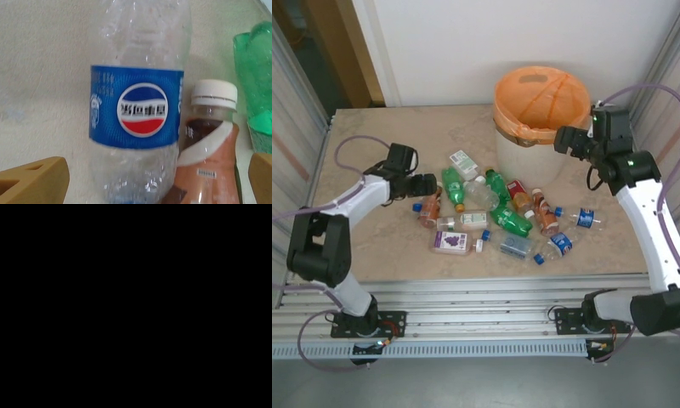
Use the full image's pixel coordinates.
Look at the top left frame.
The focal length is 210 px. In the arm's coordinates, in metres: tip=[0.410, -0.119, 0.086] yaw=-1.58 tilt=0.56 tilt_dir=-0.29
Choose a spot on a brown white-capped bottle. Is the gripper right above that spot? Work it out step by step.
Brown white-capped bottle: at (208, 148)
Where the gripper would land: (152, 156)
Error right in the image ≈ 0.038 m
Error up in the image ≈ -0.001 m
Image right, in the arm's axes = (cos(yaw), sin(yaw)) = (cos(-1.58), sin(-1.58)) = (-0.009, -1.000)
Image up, in the arm's axes = (-sin(yaw), cos(yaw)) = (1.000, -0.009)
Move = error right × image right + error up × image up = 0.038 × (-0.009, -1.000) + (-0.001) × (1.000, -0.009) = (-0.001, -0.038) m
New position = tip + move = (0.410, -0.119) + (-0.001, -0.038) = (0.409, -0.157) m
Distance to move = √((-0.001)² + (-0.038)²) = 0.038 m
Lined up (within 0.02 m)? 0.038 ≥ 0.02, so no
